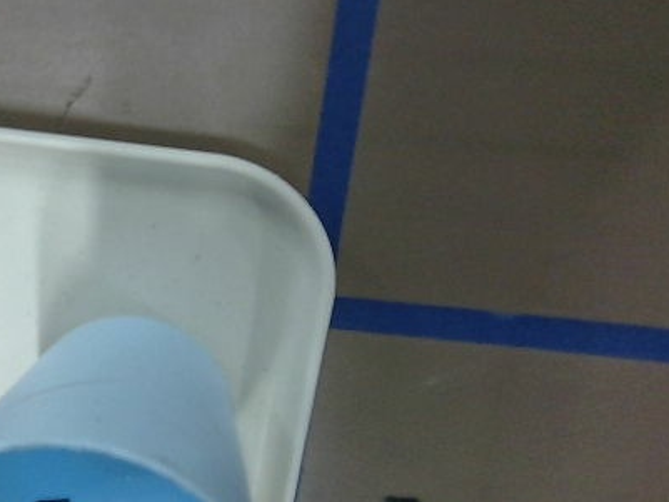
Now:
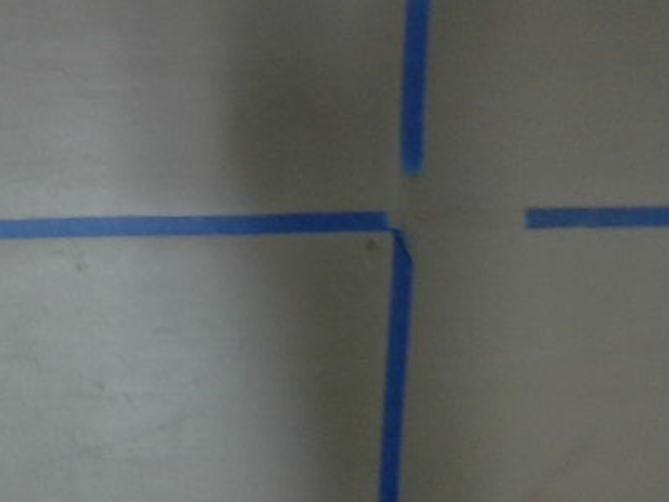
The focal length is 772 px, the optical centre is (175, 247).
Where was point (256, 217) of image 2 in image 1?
out of view
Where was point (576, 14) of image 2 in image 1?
out of view
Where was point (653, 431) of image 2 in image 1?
out of view
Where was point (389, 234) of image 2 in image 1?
out of view
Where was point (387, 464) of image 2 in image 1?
out of view
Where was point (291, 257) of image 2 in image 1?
out of view
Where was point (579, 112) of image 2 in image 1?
out of view
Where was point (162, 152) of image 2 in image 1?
out of view
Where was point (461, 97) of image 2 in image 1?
out of view
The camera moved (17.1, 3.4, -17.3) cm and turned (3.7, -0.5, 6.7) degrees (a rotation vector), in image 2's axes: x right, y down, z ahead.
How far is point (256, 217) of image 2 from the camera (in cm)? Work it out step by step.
In image 1: out of view, so can't triangulate
Depth ~ 37.8 cm
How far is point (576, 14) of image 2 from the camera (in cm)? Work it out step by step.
In image 1: out of view, so can't triangulate
Depth ~ 34.4 cm
